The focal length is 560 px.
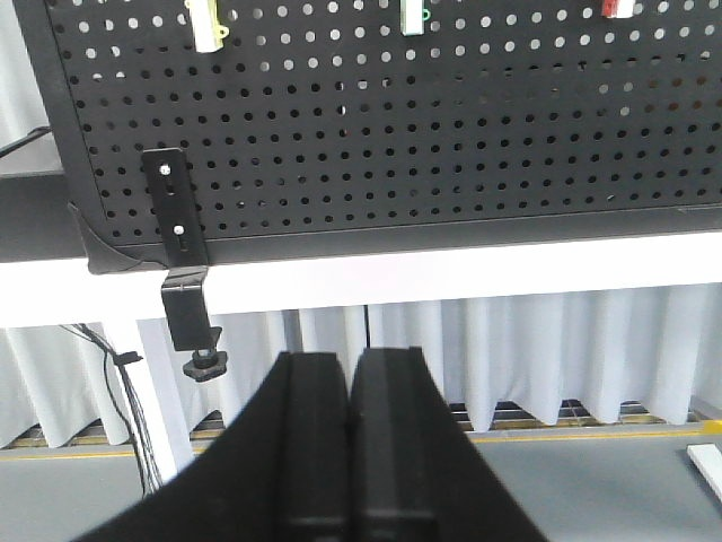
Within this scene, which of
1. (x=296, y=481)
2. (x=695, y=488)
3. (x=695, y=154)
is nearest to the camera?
(x=296, y=481)

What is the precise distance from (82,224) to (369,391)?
0.380 m

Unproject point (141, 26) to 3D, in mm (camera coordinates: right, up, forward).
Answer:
(-132, 141, 357)

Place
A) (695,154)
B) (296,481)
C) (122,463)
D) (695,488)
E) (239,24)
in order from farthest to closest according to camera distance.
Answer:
(122,463)
(695,488)
(695,154)
(239,24)
(296,481)

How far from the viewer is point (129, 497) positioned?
128.9 centimetres

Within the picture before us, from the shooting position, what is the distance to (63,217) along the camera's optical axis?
1.463ft

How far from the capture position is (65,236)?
45.3cm

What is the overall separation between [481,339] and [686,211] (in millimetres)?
897

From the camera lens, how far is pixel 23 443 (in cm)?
144.7

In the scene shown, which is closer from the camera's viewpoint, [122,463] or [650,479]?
[650,479]

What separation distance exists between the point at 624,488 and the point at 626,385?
9.90 inches

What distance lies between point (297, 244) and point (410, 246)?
0.283 ft

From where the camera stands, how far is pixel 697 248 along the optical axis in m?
0.413

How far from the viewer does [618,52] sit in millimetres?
363

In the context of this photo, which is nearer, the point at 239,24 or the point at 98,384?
the point at 239,24

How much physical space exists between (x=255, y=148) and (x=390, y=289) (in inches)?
5.56

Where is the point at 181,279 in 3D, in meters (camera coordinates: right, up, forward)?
(-0.124, -0.024, 0.412)

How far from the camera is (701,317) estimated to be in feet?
4.085

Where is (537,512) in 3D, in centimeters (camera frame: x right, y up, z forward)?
(40.2, -56.3, 119.0)

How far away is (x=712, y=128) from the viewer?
38.8 centimetres

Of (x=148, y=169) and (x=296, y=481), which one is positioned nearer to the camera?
(x=296, y=481)

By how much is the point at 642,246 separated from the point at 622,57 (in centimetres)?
14.1

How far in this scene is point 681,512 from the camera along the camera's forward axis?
116.7 centimetres
